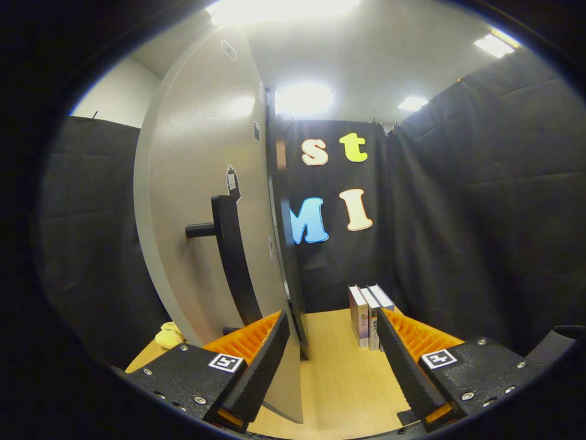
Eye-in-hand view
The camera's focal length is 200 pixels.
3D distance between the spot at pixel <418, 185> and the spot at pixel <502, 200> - 549 mm.
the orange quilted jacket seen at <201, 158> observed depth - No orange quilted jacket in this image.
